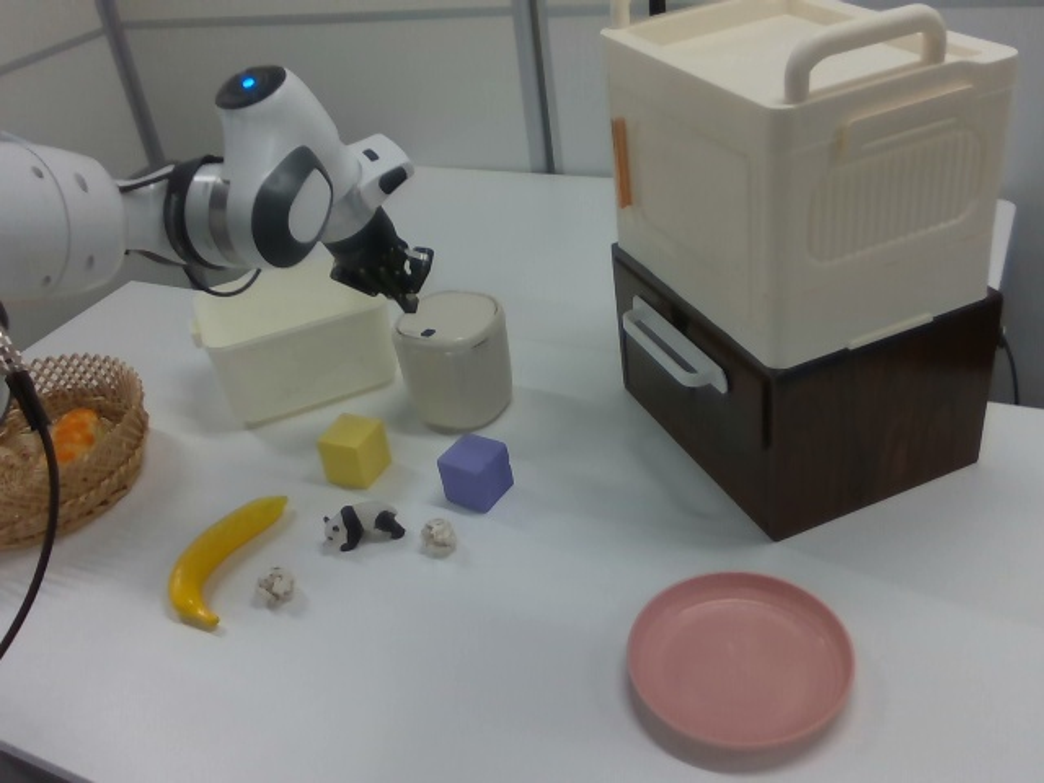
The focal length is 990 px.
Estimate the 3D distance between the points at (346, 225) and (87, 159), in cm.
32.0
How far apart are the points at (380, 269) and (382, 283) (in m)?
0.037
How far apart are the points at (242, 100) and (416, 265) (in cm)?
28.3
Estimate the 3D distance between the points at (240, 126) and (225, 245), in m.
0.106
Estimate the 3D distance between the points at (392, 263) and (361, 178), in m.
0.124
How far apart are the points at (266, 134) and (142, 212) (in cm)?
13.3
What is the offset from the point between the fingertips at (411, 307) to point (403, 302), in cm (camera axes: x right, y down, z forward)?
-0.7, -0.4, -2.6
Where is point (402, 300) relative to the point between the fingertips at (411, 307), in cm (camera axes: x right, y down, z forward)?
-0.8, -0.5, -2.9
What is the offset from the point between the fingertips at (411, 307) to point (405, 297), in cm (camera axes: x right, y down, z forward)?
-0.4, -0.9, -3.1
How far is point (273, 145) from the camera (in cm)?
88.4
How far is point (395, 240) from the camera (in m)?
1.072
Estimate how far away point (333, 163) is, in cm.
95.4
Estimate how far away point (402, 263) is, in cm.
109.2
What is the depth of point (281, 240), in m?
0.886
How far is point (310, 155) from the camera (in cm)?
91.0
